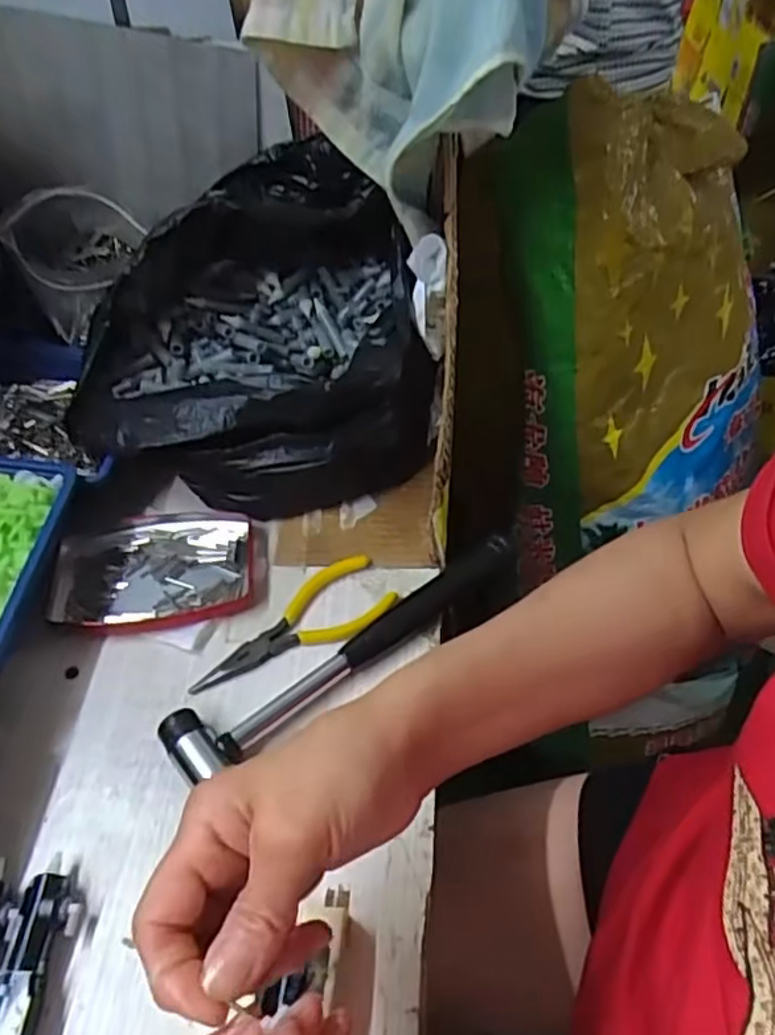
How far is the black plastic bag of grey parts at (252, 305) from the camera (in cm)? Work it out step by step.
Edges: (278, 144), (278, 519)
Actual span across the view ≈ 26.5 cm
Span in the image = 519 − 144 = 375 px
Focal length ≈ 740 px
Depth = focal length × actual span / span in the image = 740 × 26.5 / 375 = 52.3 cm
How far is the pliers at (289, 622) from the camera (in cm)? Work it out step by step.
Edges: (191, 694), (372, 562)
Actual span across the view ≈ 13.4 cm
Span in the image = √((372 − 191)² + (694 − 562)²) = 224 px
Depth = focal length × actual span / span in the image = 740 × 13.4 / 224 = 44.3 cm
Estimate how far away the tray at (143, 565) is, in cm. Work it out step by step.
Edges: (52, 579), (267, 569)
Actual span across the view ≈ 13.7 cm
Span in the image = √((267 − 52)² + (579 − 569)²) = 215 px
Depth = focal length × actual span / span in the image = 740 × 13.7 / 215 = 47.2 cm
